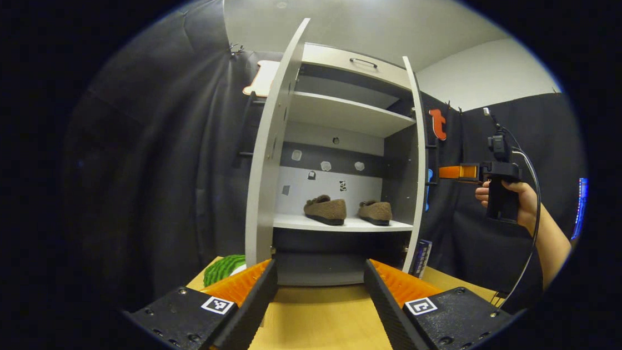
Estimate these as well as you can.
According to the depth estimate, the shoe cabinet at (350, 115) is 64.8 centimetres from the camera.
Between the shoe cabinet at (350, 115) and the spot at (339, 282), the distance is 68.8 centimetres.
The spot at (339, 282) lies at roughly 47.8 centimetres from the camera.
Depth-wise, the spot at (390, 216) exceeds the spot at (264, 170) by 28.0 centimetres.
